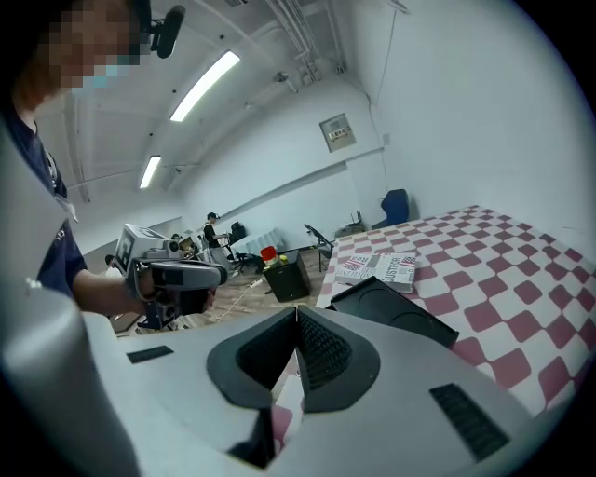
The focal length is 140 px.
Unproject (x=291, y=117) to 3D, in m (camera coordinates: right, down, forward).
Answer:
(-0.117, -2.142, 2.078)

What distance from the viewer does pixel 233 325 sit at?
0.227 ft

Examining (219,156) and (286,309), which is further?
(219,156)

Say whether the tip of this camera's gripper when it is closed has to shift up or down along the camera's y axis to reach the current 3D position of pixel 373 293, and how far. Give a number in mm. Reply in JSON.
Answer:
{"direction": "down", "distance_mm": 85}

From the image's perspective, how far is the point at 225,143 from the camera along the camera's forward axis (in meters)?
2.65

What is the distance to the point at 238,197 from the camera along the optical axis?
10.128 ft

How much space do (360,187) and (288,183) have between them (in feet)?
4.35

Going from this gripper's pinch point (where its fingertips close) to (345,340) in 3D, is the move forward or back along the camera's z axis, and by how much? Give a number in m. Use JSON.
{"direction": "back", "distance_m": 0.044}

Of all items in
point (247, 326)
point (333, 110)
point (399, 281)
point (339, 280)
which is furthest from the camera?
point (333, 110)

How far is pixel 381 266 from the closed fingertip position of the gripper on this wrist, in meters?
0.44

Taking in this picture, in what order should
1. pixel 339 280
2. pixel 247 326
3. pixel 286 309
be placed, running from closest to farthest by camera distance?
1. pixel 247 326
2. pixel 286 309
3. pixel 339 280

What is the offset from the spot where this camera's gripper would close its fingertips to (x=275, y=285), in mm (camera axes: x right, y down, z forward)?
(-269, 545, 1568)

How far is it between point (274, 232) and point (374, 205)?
6.204 ft

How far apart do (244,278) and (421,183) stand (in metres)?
3.37

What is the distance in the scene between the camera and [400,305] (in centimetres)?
23.8

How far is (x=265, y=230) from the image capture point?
3.11 m

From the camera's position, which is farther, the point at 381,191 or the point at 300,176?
the point at 300,176

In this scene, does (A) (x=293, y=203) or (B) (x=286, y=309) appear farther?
(A) (x=293, y=203)

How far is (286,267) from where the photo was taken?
1.58 m

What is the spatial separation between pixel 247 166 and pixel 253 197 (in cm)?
67.7

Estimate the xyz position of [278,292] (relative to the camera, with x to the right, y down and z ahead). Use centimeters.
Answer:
(-23.7, 69.8, 171.0)

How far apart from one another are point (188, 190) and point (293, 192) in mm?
3454

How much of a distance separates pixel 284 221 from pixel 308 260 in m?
1.00

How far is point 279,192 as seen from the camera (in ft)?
9.15

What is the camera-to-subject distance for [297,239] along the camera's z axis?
3.08m

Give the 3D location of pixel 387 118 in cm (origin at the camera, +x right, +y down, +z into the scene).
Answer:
(116.6, -153.1, 130.7)

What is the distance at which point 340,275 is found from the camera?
0.49m
